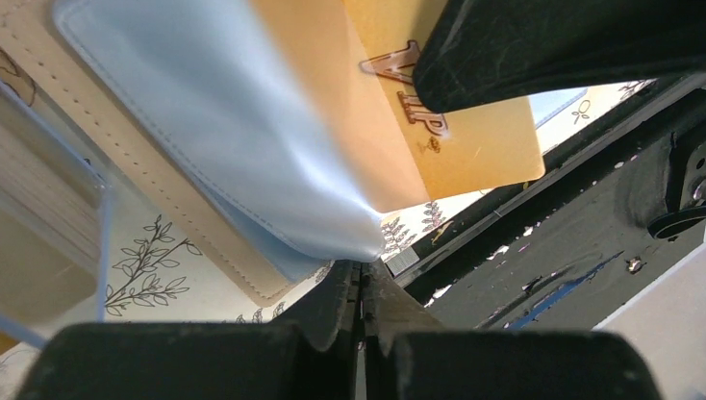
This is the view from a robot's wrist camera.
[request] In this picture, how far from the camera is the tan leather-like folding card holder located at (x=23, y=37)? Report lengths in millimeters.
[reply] approximately 86 millimeters
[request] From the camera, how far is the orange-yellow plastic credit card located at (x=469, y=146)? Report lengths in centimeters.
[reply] approximately 11.4 centimeters
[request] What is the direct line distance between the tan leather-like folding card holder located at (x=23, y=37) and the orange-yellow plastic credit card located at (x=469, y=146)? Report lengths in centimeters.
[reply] approximately 10.5 centimeters
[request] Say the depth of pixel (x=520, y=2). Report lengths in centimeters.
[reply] approximately 8.2 centimeters
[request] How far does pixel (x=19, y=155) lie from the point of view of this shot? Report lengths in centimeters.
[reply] approximately 8.1 centimeters
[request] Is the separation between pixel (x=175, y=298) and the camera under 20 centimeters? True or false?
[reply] true
